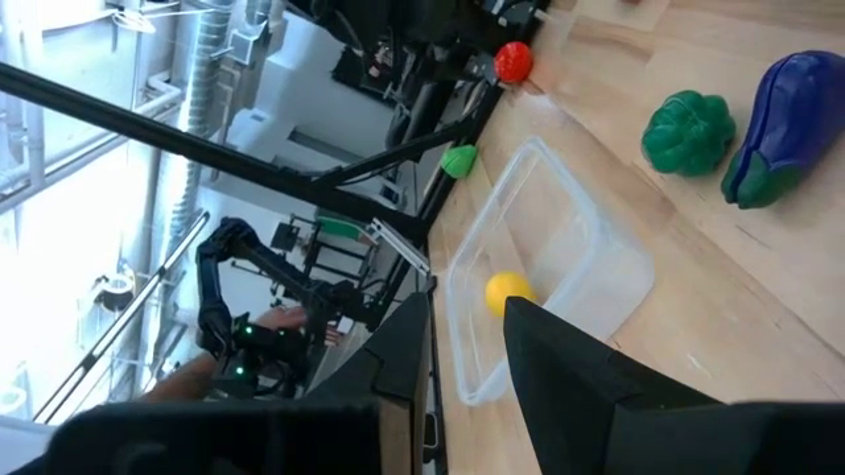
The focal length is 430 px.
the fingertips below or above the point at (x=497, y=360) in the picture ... Above.
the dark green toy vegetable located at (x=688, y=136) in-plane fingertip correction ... 14 centimetres to the right and 3 centimetres up.
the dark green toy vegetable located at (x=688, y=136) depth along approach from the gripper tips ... 15 centimetres.
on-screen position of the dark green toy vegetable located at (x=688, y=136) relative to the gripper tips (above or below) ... Above.
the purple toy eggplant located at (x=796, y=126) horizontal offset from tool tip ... 16 centimetres to the right.
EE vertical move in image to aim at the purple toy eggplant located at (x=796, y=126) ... Up.
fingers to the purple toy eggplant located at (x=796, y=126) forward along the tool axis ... 10 centimetres.
